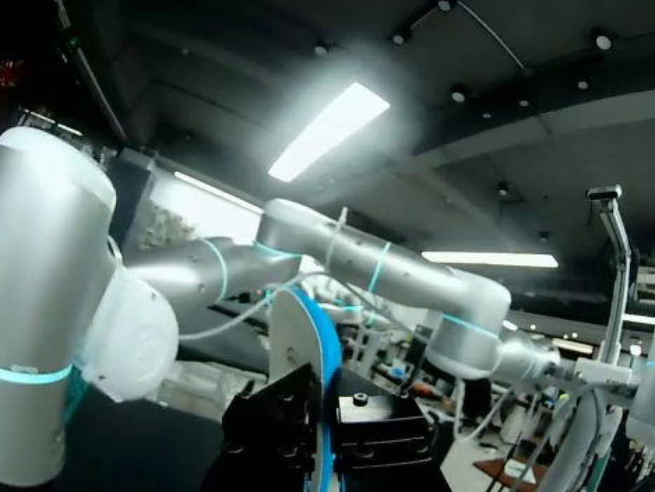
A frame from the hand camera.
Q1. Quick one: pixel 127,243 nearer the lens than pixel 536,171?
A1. Yep

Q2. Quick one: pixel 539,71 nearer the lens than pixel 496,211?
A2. Yep

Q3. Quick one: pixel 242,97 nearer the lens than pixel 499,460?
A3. Nope

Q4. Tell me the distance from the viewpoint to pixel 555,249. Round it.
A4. 326 centimetres

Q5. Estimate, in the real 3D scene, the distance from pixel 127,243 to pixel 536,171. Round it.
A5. 347 centimetres

